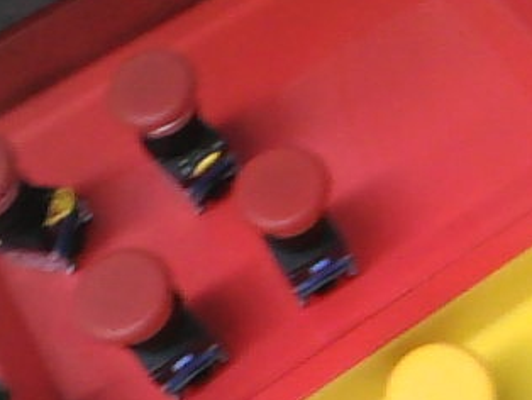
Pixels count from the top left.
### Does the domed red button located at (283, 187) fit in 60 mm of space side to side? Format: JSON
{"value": true}

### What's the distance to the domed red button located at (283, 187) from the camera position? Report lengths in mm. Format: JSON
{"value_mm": 324}

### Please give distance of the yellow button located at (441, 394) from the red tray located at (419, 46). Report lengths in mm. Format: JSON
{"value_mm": 220}

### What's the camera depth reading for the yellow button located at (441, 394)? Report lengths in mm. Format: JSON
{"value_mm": 287}

